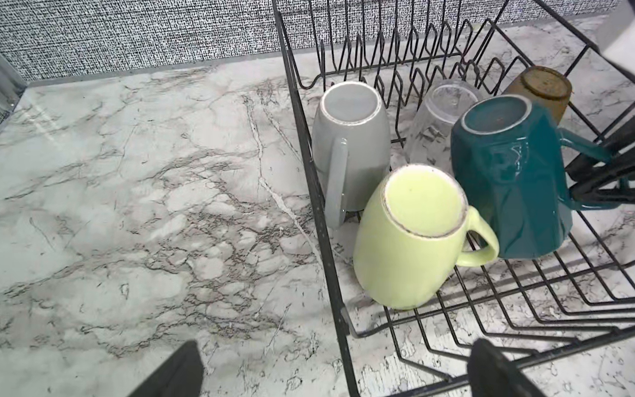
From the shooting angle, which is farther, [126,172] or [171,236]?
[126,172]

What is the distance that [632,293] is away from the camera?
288mm

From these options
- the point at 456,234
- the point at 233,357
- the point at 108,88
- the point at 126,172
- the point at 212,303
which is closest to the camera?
the point at 456,234

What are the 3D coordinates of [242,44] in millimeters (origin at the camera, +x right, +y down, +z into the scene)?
(-130, -252, 526)

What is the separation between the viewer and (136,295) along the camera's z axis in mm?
306

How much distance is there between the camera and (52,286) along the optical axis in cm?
31.4

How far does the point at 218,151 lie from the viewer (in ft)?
1.307

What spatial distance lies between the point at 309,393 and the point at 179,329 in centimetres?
12.8

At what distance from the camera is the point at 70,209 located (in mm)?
359

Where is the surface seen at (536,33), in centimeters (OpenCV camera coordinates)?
(38.9, -27.5, 51.3)

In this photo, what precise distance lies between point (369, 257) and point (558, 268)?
8.40 inches

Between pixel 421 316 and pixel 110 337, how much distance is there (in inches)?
10.98

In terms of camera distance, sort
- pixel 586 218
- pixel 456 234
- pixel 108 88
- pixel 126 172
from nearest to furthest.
1. pixel 456 234
2. pixel 586 218
3. pixel 126 172
4. pixel 108 88

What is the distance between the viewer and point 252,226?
341 millimetres

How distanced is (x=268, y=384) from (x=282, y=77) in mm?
385

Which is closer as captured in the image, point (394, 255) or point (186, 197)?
point (394, 255)

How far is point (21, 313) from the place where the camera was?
0.992ft

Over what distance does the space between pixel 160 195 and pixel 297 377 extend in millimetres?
243

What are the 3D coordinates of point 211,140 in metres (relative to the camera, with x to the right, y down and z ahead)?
(-0.139, -0.073, 0.409)

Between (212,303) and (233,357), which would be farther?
(212,303)

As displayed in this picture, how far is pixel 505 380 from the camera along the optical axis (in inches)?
2.97

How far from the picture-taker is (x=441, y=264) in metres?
0.209

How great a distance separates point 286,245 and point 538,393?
0.269 m
